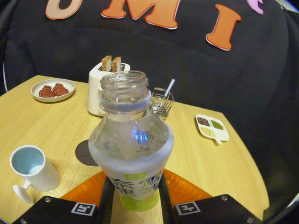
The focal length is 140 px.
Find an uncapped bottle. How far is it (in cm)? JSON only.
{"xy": [131, 141], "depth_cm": 8.0}
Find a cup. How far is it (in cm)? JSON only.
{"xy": [33, 168], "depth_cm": 21.9}
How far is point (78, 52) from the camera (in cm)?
57.3
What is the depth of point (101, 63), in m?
0.435
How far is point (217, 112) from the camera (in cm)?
66.9
